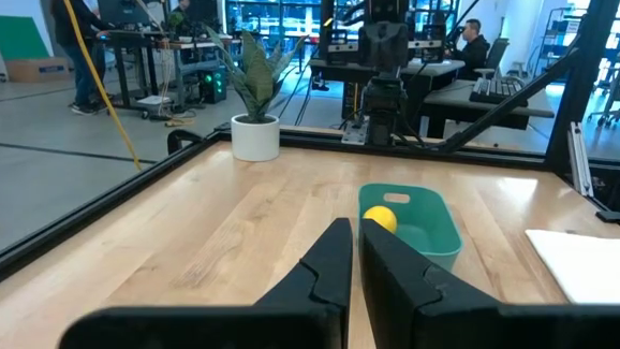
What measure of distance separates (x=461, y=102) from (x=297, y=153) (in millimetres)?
573

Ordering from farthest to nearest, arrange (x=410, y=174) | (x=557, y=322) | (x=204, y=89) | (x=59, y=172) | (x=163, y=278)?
(x=204, y=89) → (x=59, y=172) → (x=410, y=174) → (x=163, y=278) → (x=557, y=322)

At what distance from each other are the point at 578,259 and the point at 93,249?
0.559 m

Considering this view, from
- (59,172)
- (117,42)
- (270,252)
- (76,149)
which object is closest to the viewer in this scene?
(270,252)

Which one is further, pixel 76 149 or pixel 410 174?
pixel 76 149

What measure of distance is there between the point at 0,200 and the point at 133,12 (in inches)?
93.55

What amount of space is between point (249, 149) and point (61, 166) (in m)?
2.728

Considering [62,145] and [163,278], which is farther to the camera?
[62,145]

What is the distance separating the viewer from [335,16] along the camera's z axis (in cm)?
115.9

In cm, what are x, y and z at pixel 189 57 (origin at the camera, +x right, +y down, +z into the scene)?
(-154.9, -150.5, 453.4)

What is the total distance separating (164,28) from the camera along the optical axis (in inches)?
150.96

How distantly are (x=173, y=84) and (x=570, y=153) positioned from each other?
4.498 metres

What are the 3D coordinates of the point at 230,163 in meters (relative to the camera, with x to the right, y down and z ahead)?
(-0.149, -0.020, 0.659)

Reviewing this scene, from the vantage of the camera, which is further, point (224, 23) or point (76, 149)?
point (224, 23)

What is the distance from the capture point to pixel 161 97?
4226 mm

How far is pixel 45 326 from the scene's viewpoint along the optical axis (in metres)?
0.296

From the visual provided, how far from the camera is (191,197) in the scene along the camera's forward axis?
1.743 feet

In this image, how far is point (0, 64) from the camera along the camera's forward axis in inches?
198.22

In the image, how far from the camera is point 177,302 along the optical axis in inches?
12.90

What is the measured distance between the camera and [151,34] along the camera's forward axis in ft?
12.097

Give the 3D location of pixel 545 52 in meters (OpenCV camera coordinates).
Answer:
(2.625, -1.364, 3.723)

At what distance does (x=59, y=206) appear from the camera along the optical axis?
216.9cm

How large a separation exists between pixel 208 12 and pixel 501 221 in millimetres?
4452
